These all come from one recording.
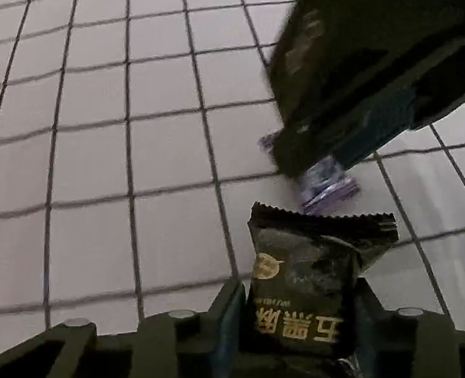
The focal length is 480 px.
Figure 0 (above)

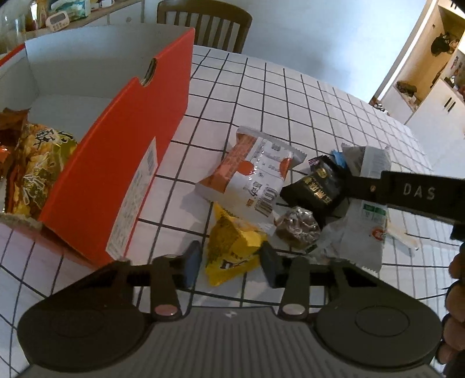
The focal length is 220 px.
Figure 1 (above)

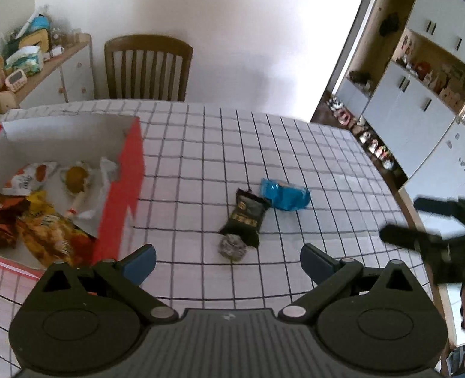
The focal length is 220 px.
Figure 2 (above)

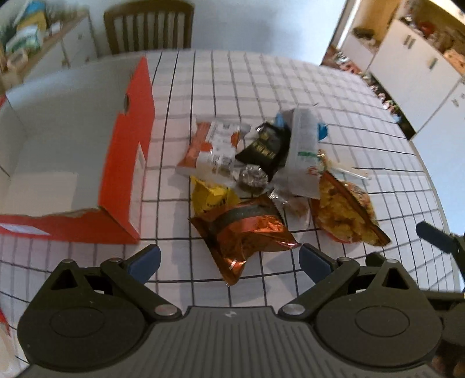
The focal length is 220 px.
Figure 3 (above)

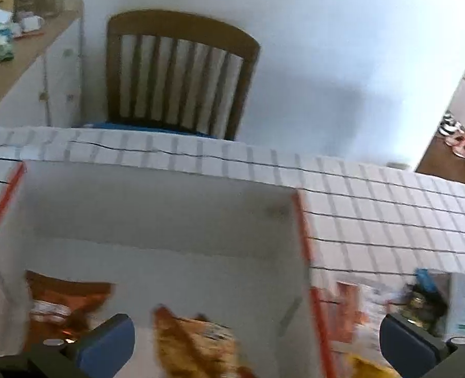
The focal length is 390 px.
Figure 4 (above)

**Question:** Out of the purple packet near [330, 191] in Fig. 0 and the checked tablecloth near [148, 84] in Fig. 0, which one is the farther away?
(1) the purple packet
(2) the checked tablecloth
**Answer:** (2) the checked tablecloth

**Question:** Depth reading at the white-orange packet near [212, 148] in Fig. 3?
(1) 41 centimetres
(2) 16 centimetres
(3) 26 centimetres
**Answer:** (3) 26 centimetres

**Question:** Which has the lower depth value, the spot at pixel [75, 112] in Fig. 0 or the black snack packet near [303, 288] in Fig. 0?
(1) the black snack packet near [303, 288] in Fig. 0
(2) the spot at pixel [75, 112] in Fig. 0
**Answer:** (1) the black snack packet near [303, 288] in Fig. 0

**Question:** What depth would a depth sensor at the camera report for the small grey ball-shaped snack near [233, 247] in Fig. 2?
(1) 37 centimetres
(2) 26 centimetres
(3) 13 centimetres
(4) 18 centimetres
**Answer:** (2) 26 centimetres

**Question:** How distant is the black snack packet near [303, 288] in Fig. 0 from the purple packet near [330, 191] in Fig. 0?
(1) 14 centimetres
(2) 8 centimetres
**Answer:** (2) 8 centimetres

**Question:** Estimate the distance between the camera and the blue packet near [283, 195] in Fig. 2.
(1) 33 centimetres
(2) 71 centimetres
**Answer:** (1) 33 centimetres

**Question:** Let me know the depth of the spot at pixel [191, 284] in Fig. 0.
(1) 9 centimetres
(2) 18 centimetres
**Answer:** (2) 18 centimetres

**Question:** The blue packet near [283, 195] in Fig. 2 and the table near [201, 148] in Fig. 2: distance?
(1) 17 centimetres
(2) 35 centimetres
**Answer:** (1) 17 centimetres

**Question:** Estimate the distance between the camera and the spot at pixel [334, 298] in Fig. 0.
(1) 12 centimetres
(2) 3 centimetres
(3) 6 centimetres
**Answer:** (1) 12 centimetres

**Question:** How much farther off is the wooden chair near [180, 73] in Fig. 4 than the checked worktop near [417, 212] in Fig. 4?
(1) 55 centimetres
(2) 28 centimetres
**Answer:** (1) 55 centimetres

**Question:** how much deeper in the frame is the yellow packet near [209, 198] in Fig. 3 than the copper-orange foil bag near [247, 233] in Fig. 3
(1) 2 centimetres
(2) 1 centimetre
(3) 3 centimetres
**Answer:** (3) 3 centimetres

